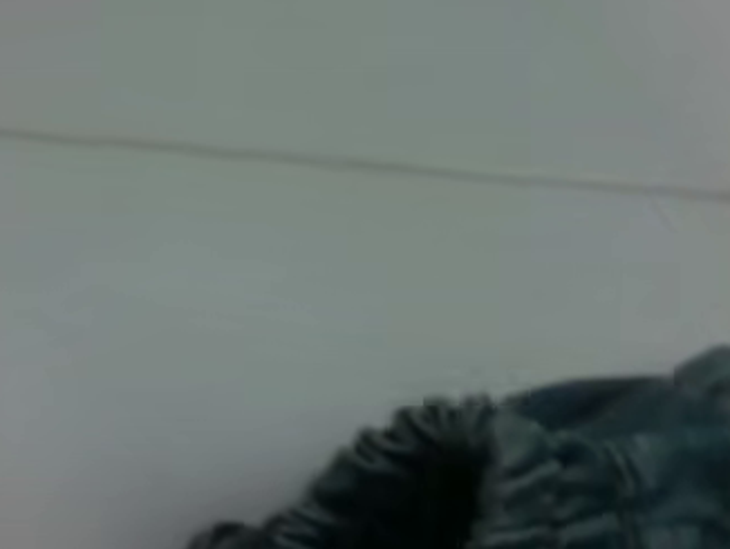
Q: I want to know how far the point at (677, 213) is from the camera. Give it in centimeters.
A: Approx. 45.1 centimeters
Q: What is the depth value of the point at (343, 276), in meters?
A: Approx. 0.358 meters
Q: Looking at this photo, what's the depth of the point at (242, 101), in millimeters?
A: Approx. 412 millimeters
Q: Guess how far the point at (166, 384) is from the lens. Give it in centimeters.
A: Approx. 30.1 centimeters
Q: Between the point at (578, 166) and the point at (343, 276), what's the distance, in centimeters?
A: Approx. 12.7 centimeters
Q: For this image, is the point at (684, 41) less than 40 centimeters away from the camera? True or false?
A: False
